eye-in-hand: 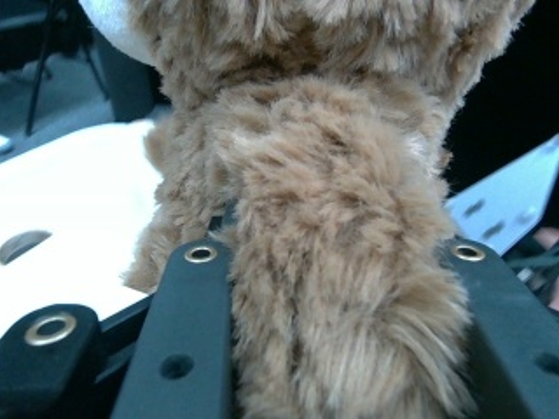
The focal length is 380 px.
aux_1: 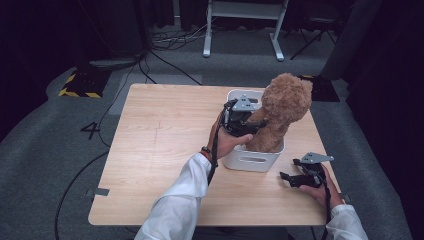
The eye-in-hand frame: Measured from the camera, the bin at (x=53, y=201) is 25 centimetres away.
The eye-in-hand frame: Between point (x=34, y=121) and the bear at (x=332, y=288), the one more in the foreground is the bear at (x=332, y=288).
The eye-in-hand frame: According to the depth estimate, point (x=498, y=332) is 6 centimetres from the camera.
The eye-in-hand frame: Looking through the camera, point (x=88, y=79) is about 194 centimetres away.
